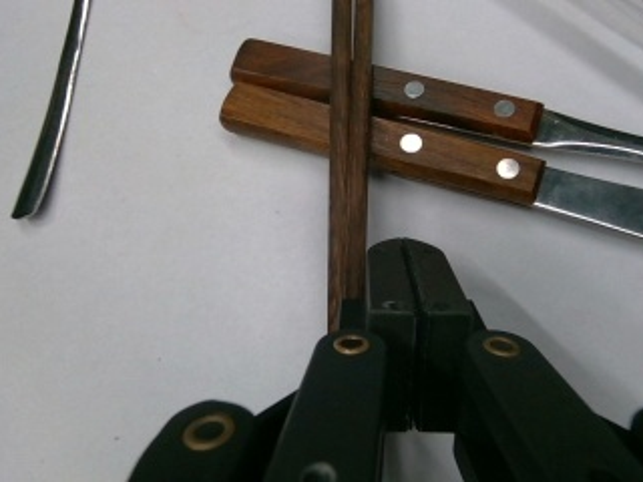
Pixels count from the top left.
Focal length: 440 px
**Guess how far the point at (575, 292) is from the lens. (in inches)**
4.3 inches.

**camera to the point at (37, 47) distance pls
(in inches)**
7.0 inches.

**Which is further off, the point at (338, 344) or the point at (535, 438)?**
The point at (338, 344).

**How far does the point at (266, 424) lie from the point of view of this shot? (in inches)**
2.4 inches.

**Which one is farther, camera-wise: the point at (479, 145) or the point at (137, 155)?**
The point at (137, 155).

